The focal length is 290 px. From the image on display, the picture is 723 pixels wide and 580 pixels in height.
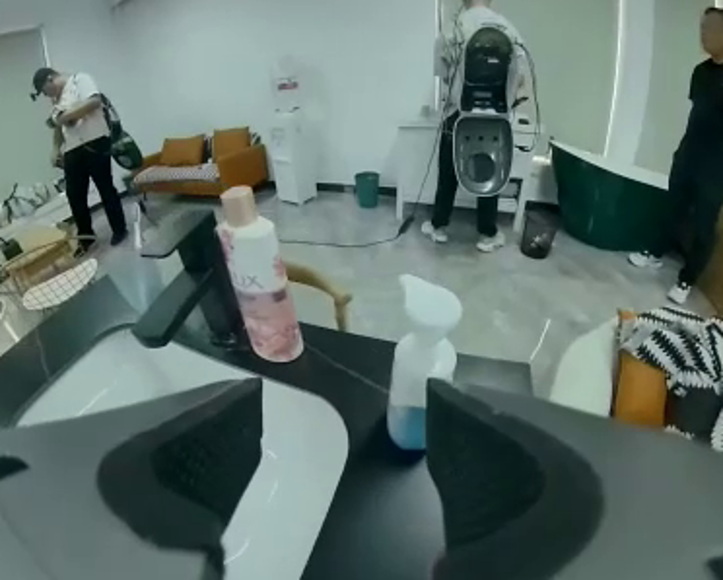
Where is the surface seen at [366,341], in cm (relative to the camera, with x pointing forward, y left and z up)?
(38.8, -0.7, -6.8)

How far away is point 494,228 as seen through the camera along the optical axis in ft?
5.977

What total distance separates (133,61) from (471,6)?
403.2 cm

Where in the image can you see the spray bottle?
(418, 368)

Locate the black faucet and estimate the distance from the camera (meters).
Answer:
[187, 279], 0.303 meters

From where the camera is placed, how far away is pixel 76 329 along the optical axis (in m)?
0.383

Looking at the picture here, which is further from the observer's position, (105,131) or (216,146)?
(216,146)

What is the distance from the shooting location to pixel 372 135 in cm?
238.6

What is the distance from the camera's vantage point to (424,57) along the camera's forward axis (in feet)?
6.150

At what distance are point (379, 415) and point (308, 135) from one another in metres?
2.651

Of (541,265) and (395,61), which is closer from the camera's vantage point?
(541,265)

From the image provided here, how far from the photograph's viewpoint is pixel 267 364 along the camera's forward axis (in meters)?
0.358

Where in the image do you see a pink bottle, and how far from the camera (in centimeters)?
[257, 279], 28.8 centimeters

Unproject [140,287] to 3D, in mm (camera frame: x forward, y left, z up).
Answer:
(398, 347, -6)

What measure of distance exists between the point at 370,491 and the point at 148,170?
13.019 ft

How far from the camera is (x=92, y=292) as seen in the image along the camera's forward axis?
1.510ft

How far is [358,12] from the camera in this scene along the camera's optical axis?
1.755 m

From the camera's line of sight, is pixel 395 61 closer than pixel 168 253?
No

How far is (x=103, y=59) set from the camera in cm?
222.1

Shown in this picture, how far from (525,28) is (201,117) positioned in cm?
335.7
